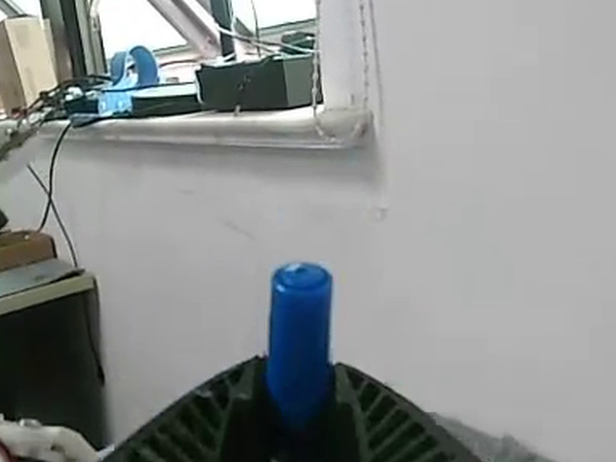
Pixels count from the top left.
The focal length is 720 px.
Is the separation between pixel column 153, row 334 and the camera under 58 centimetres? Nope
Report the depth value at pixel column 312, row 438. Around 12.4 centimetres.
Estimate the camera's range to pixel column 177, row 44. Pixel column 177, row 44 sits about 130.7 centimetres away.
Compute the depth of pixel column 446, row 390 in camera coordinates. Its depth is about 70.5 centimetres.
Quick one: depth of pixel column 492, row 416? Approximately 66.2 centimetres.
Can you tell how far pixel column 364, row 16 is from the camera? I'd estimate 63.3 centimetres.
